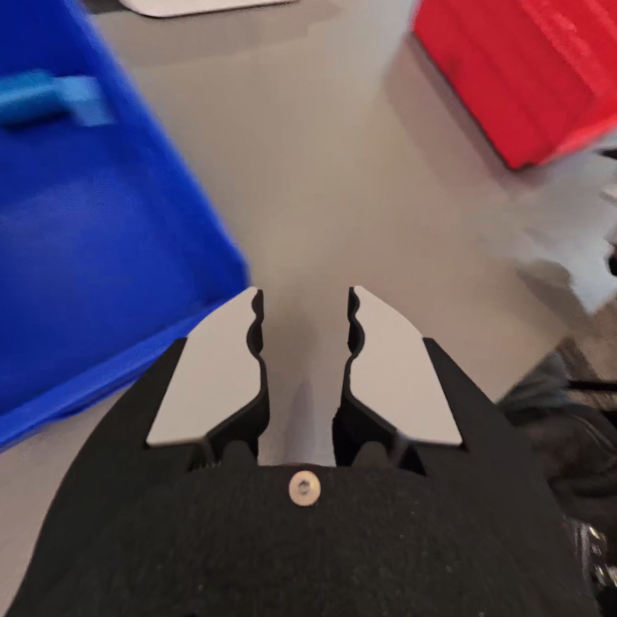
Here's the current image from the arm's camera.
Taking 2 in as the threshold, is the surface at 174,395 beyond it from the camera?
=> Yes.
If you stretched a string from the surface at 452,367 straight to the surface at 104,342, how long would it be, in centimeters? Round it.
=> Around 25 cm.
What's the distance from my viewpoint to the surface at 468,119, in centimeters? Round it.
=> Around 37 cm.
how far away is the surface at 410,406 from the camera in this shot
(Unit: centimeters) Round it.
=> Around 7 cm.
